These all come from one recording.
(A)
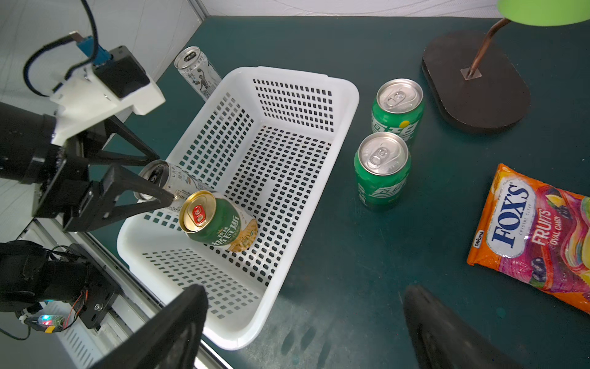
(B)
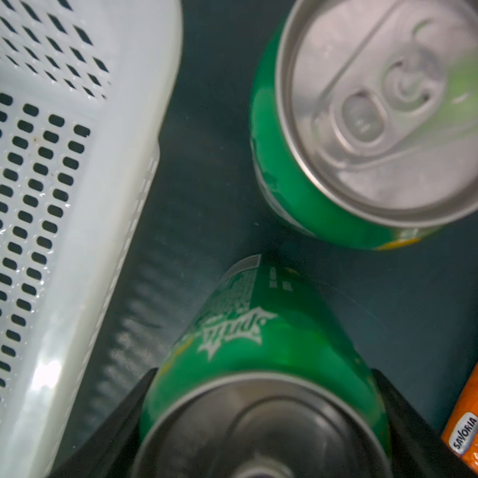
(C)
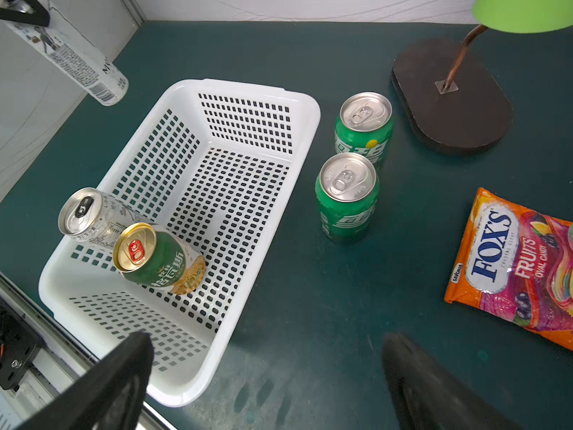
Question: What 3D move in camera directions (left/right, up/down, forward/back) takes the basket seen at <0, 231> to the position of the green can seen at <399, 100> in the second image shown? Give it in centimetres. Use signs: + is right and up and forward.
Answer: (18.8, 2.6, -10.7)

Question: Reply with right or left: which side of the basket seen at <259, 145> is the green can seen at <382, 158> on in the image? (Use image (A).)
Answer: right

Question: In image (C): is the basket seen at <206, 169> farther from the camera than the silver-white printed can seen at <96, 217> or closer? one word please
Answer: farther

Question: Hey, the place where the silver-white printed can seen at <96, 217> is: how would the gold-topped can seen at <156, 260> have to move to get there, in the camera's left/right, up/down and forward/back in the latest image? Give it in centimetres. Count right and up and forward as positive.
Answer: (-6.2, 4.5, -0.6)

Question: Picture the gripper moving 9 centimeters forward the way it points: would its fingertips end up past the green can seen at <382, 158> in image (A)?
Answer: no

